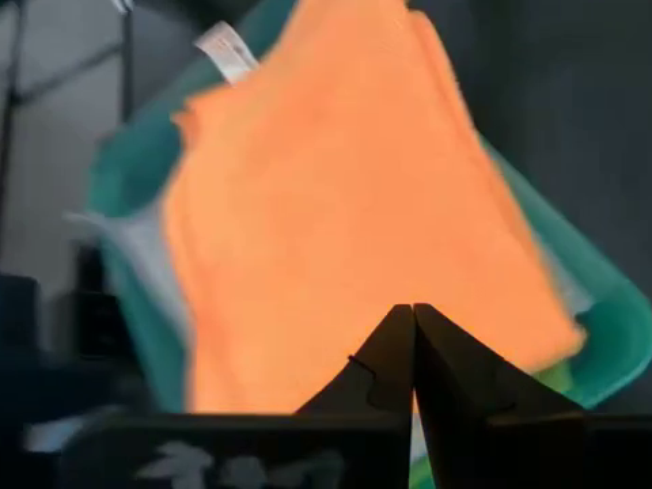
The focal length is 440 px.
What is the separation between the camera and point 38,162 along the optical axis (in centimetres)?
195.6

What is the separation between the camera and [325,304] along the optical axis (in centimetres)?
18.8

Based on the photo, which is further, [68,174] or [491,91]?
[68,174]

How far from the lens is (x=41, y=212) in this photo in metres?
1.848

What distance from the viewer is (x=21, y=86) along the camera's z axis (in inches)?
86.51

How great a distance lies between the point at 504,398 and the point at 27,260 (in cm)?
210.7

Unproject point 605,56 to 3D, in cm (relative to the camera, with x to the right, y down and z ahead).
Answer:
(15.1, -10.2, 22.4)

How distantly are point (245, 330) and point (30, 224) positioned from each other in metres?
2.018

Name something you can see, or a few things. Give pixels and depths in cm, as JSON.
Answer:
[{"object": "towel", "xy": [352, 203], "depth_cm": 19.3}]

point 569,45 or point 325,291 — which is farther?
point 569,45

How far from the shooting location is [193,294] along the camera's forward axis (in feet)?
0.711

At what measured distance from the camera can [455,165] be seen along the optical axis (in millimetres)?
173

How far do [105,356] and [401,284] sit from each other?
0.208 m

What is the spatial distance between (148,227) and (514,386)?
0.756ft

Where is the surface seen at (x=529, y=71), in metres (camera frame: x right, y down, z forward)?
(0.116, -0.099, 0.241)

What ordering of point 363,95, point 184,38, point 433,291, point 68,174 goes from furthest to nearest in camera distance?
point 68,174 → point 184,38 → point 363,95 → point 433,291

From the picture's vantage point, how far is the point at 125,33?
419mm

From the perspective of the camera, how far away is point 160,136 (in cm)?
28.2
